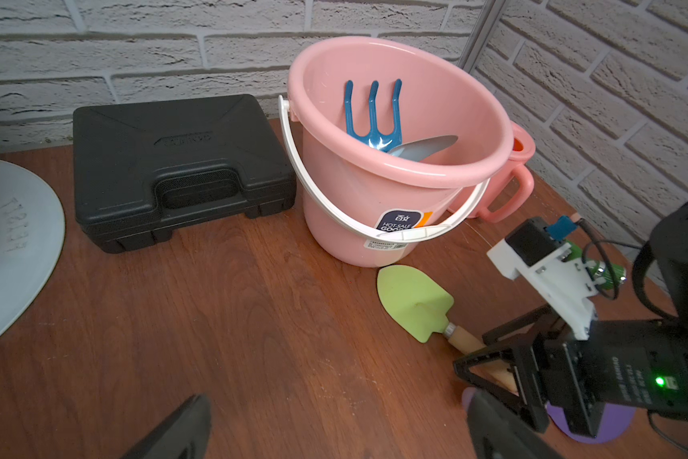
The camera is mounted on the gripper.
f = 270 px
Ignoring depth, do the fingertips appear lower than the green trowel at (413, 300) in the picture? yes
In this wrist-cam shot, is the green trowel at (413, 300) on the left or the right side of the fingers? right
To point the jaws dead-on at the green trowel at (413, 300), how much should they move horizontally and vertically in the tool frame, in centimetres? right by 9.3 and down by 12.6
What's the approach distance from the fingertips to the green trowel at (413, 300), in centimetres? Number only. 21.9
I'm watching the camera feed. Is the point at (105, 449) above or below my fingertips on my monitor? below
